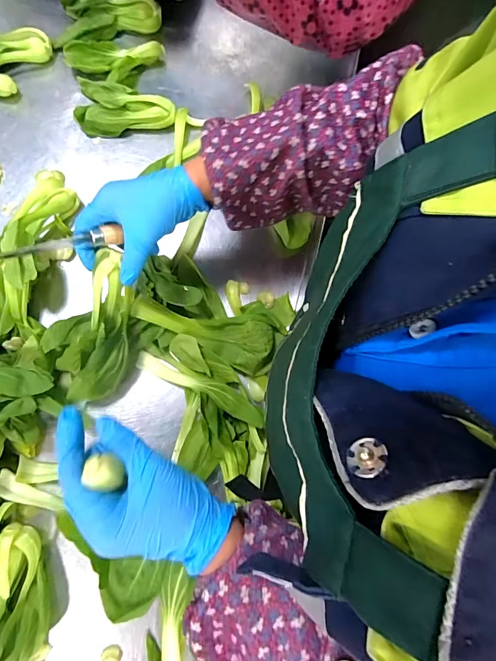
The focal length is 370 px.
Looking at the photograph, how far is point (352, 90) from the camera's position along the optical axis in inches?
12.75

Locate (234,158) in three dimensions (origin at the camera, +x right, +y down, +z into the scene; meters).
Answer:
(-0.013, -0.156, 0.330)

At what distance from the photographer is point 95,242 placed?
1.167ft

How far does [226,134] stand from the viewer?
1.138 feet

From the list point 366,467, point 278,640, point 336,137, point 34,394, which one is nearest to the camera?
point 366,467

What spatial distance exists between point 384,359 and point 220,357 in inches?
10.82

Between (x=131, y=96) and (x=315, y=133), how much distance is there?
1.050 ft

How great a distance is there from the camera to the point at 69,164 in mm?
522

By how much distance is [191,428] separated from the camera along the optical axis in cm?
43.7

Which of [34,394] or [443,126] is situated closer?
[443,126]

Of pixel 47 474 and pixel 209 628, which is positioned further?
pixel 47 474

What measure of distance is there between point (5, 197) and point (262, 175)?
1.267ft

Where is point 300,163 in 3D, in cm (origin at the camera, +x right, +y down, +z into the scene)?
(4.7, -15.2, 33.7)

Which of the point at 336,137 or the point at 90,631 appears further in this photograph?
the point at 90,631

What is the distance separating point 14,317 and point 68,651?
1.208 feet

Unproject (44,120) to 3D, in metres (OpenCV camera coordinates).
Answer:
(-0.306, -0.315, 0.529)

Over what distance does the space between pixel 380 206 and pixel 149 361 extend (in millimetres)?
329

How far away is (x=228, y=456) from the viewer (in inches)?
16.62

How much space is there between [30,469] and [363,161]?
480 millimetres

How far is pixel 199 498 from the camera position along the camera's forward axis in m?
0.269

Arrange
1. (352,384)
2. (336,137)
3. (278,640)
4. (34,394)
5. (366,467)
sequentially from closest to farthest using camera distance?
(366,467), (352,384), (278,640), (336,137), (34,394)

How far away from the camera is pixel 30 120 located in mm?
527

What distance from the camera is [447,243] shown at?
0.580ft
